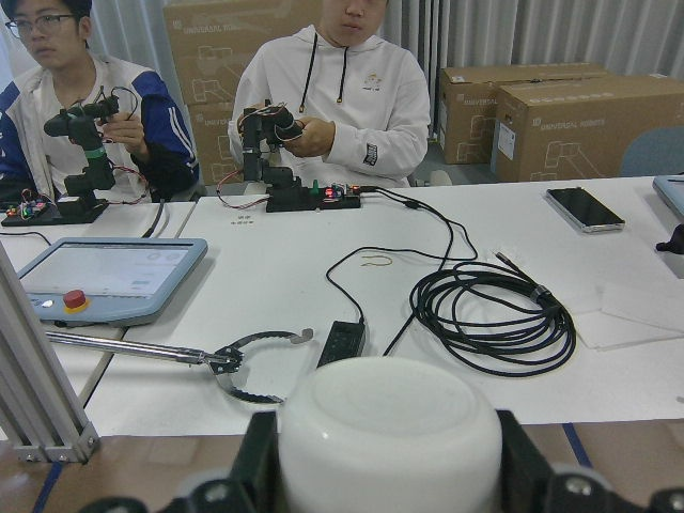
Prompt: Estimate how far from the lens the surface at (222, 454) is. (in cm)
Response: 46.2 cm.

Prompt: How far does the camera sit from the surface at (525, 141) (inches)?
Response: 95.3 in.

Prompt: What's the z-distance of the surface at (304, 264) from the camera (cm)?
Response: 86.0 cm.

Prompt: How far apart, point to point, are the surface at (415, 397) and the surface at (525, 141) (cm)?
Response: 251.8 cm.

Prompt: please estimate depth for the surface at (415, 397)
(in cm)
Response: 13.3 cm.

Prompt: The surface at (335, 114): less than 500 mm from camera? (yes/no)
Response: No.

